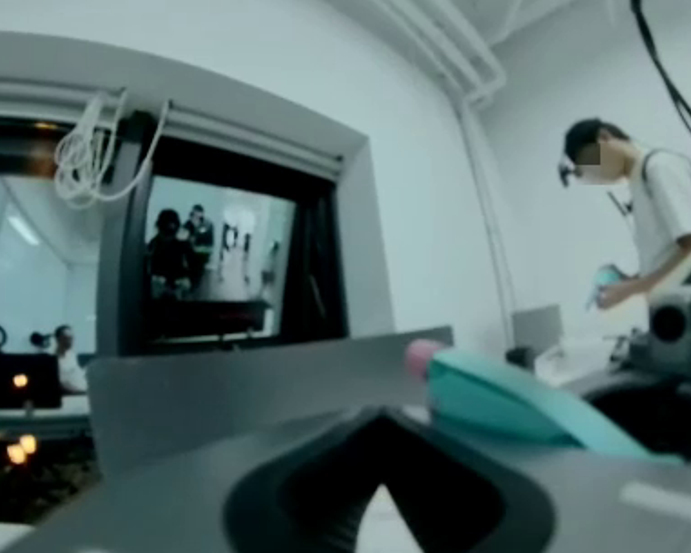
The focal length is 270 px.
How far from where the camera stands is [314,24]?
1.001 meters

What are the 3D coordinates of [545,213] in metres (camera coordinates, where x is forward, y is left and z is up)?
(1.570, -1.372, 0.448)

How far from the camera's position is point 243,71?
0.715 metres

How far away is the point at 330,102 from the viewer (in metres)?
0.931

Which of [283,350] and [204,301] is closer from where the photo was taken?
[283,350]

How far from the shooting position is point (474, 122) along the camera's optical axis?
1.828 metres

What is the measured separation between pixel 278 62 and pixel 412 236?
0.817 metres

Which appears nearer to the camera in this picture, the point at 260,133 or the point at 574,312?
the point at 260,133

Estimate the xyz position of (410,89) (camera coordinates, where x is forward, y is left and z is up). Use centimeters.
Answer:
(142.0, -36.9, 113.1)

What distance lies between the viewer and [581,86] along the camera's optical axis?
50.67 inches

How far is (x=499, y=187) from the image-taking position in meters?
1.771

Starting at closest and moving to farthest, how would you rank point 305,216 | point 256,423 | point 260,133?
point 256,423, point 260,133, point 305,216

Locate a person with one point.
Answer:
[648, 218]

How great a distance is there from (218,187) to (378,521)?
1234 millimetres

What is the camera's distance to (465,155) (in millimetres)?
1726

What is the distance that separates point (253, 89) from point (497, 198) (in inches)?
65.11

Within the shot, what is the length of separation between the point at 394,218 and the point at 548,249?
1.320m

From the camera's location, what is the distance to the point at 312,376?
0.472m
